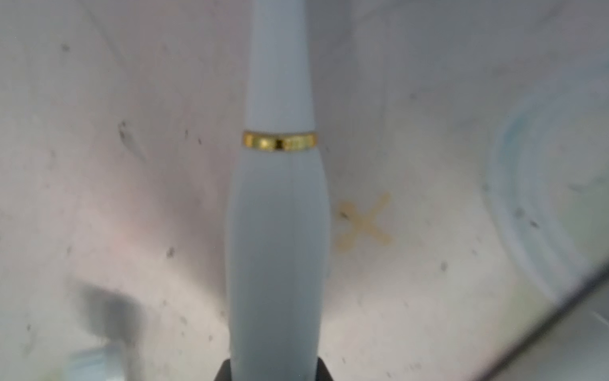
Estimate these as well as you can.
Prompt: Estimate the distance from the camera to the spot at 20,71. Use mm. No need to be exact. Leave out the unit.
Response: 62

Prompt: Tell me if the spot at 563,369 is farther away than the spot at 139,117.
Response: Yes

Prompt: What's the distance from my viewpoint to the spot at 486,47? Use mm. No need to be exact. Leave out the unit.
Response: 85

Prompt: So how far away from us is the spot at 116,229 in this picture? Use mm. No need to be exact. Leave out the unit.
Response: 80

